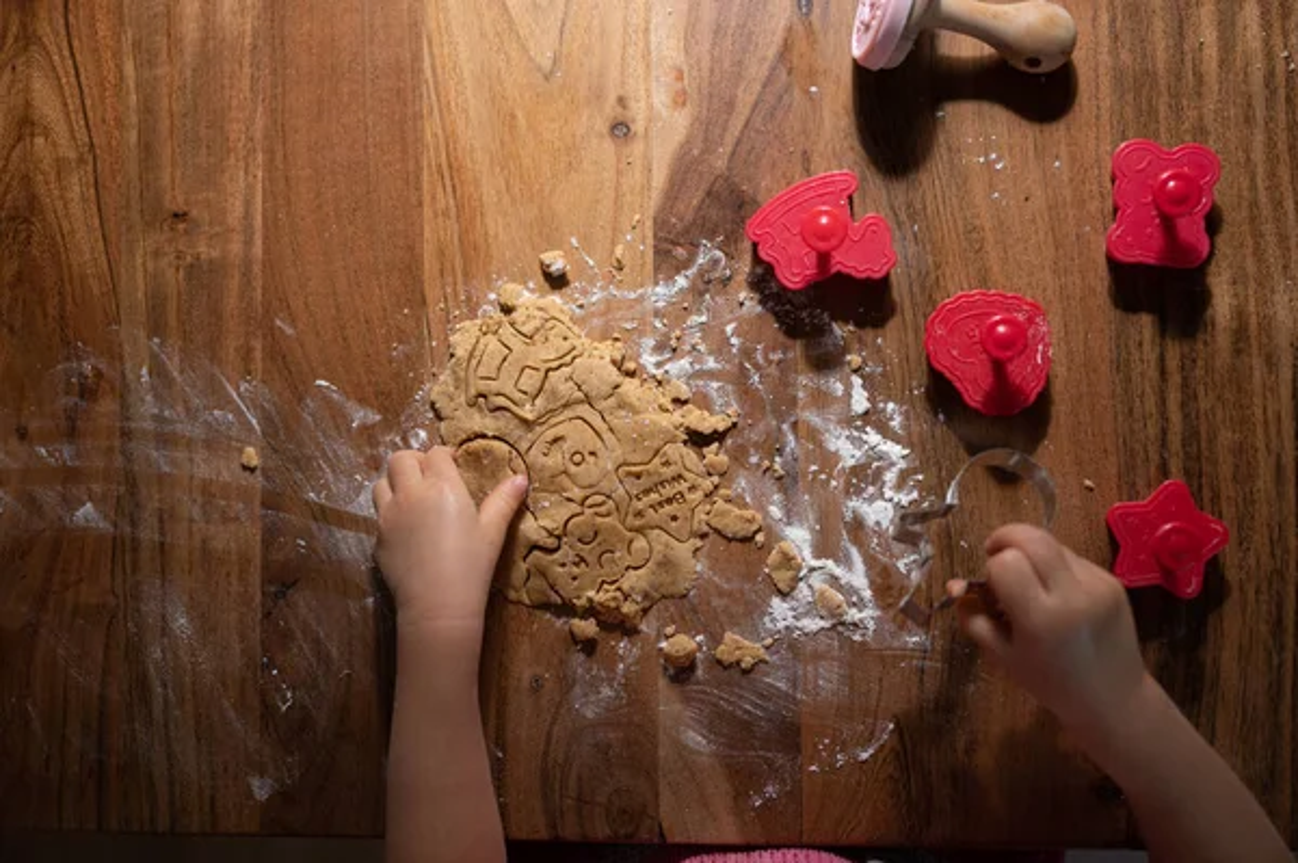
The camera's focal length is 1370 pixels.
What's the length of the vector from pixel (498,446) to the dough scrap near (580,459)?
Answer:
38 millimetres
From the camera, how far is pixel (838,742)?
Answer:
621 millimetres
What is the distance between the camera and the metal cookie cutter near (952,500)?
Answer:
625 millimetres
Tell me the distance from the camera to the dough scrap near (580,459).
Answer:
626 millimetres
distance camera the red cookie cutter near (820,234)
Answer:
601 millimetres
